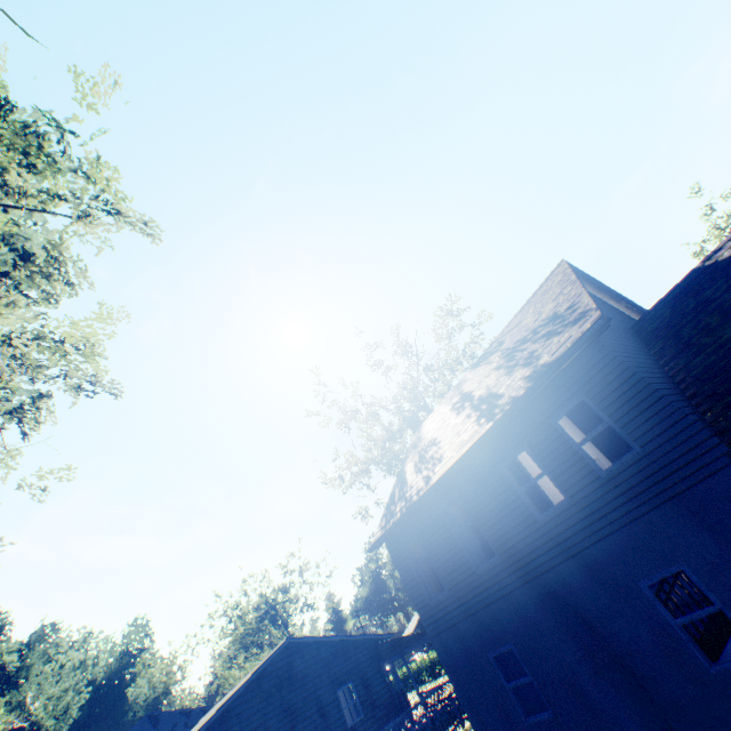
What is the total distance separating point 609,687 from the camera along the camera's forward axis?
8000 mm

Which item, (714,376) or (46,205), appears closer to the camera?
(714,376)

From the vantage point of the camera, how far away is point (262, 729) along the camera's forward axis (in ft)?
56.5

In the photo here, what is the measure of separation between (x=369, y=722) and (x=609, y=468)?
20.6m

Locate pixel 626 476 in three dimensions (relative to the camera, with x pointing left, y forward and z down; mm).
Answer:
(-5601, 7844, 2390)

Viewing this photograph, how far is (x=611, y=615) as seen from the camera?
8000mm

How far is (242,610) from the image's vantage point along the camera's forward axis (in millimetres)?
53594

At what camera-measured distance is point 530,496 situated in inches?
388

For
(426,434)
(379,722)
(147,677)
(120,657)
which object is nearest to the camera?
(426,434)

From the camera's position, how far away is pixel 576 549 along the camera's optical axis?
28.2ft

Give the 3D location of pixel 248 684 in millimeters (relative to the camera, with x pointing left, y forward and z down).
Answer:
(5821, 18172, 15872)

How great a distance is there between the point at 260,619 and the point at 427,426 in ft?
171

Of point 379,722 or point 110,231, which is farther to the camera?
point 379,722

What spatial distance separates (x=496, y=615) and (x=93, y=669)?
10063 centimetres

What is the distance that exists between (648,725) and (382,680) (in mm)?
17861

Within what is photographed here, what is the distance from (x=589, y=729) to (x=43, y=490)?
1401 cm

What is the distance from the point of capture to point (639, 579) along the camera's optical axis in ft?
25.0

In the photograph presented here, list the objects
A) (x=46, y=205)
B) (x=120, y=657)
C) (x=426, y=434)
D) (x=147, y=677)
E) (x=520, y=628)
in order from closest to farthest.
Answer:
(x=520, y=628) < (x=46, y=205) < (x=426, y=434) < (x=147, y=677) < (x=120, y=657)

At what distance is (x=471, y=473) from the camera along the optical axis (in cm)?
1089

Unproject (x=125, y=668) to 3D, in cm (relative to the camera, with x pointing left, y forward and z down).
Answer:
(5225, 7944, 6591)

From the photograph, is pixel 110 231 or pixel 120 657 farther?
pixel 120 657

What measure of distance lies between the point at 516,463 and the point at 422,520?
13.3 ft

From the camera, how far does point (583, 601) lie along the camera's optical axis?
8.45 meters
